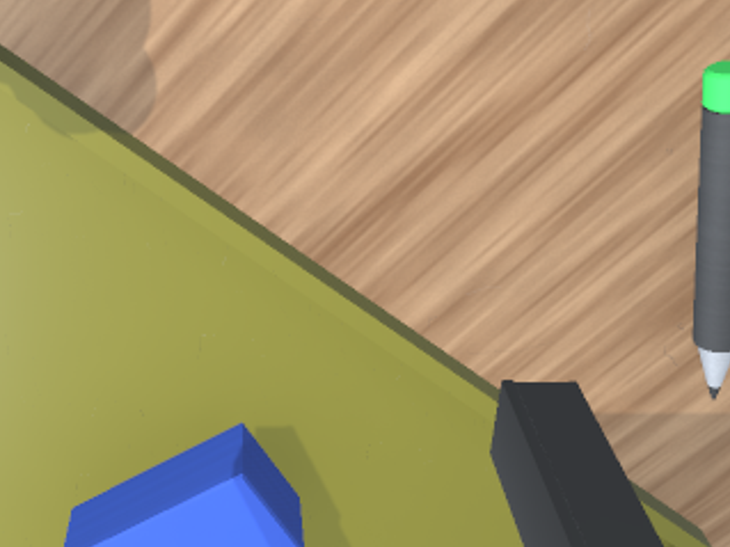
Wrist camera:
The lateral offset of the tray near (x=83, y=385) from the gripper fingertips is 0.043 m to the left.
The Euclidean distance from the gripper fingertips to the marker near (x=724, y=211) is 0.196 m.
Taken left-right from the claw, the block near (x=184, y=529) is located 0.012 m to the left.
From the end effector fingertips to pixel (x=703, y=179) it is 0.195 m.
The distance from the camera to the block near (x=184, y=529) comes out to 0.291 m.
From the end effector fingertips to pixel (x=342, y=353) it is 0.174 m.
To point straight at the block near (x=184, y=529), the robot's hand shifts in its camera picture down.
